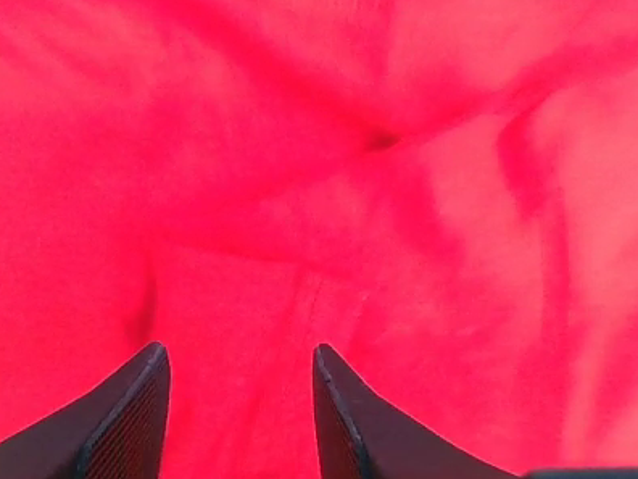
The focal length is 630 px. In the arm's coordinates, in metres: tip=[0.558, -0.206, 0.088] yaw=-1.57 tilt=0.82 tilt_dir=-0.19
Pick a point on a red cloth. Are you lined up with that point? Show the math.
Red cloth: at (244, 141)
Going straight down, the gripper lands at: (205, 319)
Offset right in the picture ≈ 0.013 m
Offset up in the picture ≈ 0.059 m
Picture right, in the arm's axes = (cos(yaw), sin(yaw)) = (cos(-1.57), sin(-1.57)) = (0.001, -1.000)
Picture up, in the arm's axes = (-sin(yaw), cos(yaw)) = (1.000, 0.001)
Move = offset right × picture right + offset up × picture up = 0.013 × (0.001, -1.000) + 0.059 × (1.000, 0.001) = (0.059, -0.013) m
New position = tip + move = (0.558, -0.206) + (0.059, -0.013) = (0.617, -0.219) m
Length of the move = √(0.059² + (-0.013)²) = 0.060 m
Lined up (within 0.02 m)? 0.060 ≥ 0.02, so no
